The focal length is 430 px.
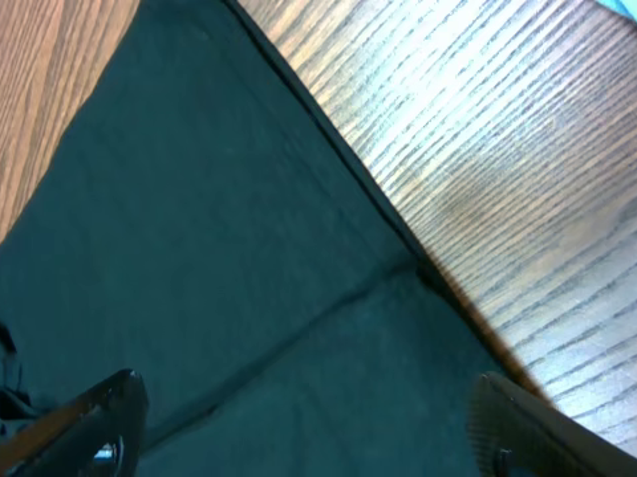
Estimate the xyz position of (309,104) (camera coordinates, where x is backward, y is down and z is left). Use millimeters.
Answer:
(-209, -65, 4)

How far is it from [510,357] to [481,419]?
12.7cm

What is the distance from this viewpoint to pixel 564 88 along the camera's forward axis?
0.539 feet

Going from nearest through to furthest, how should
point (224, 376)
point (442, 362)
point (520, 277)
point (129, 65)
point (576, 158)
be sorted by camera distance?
point (576, 158), point (520, 277), point (442, 362), point (129, 65), point (224, 376)

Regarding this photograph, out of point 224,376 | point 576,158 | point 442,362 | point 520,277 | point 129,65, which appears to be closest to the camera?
point 576,158

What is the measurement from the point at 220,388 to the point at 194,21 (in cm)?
22.9

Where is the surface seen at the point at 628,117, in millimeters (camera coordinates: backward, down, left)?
(-159, -44, -113)

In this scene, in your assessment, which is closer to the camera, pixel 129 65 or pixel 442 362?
pixel 442 362

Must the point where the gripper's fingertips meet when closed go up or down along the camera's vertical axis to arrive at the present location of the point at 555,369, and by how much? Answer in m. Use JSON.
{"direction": "down", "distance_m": 0.024}

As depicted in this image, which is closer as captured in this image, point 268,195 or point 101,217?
point 268,195

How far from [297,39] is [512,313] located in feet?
0.528

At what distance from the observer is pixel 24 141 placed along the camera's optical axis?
312 mm

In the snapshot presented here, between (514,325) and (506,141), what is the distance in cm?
8.3

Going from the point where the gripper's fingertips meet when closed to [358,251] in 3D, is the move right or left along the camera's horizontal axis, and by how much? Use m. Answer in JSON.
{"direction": "right", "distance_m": 0.023}

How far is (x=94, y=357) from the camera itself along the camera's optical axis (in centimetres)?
34.9

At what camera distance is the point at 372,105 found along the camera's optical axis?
0.196 m

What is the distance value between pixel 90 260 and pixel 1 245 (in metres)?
0.114

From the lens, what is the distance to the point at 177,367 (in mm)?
307

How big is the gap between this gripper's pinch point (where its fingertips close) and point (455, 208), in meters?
0.128

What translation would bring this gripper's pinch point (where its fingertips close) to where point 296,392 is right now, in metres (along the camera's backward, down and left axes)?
(-0.170, 0.061, 0.011)

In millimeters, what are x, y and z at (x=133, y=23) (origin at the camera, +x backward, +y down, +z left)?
(-239, -122, 105)

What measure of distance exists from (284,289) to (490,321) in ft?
0.358

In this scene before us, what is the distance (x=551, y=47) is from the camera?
0.162 m

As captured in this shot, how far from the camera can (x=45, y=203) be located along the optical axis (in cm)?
31.9

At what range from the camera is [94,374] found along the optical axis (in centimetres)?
35.5

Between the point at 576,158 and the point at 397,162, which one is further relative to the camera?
the point at 397,162

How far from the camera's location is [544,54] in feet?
0.537
